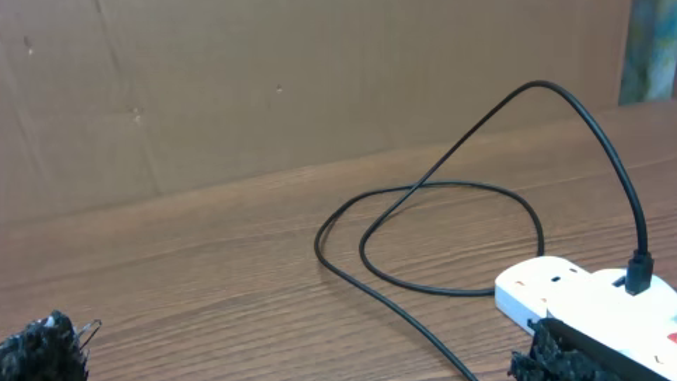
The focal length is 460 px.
<question>Is it more than 10 inches from the camera to the surface at (208, 303)? Return a boolean.</question>
<answer>true</answer>
<question>How far is the surface at (674, 160) from the surface at (411, 38)? I need it in inches.</question>
<answer>13.0 inches</answer>
<question>I want to know how far the surface at (91, 184) is from the surface at (463, 286). I need it in inches.</question>
<answer>19.9 inches</answer>
<question>So how far away from us is the surface at (674, 160) in this picture? I need it in inches.</question>
<answer>20.4 inches</answer>
